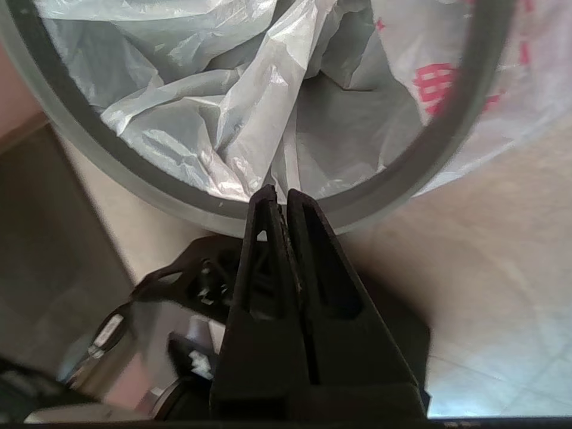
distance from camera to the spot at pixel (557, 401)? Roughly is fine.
27 inches.
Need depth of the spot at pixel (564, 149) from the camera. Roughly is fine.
16 inches.
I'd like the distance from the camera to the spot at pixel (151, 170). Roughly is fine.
11 inches.
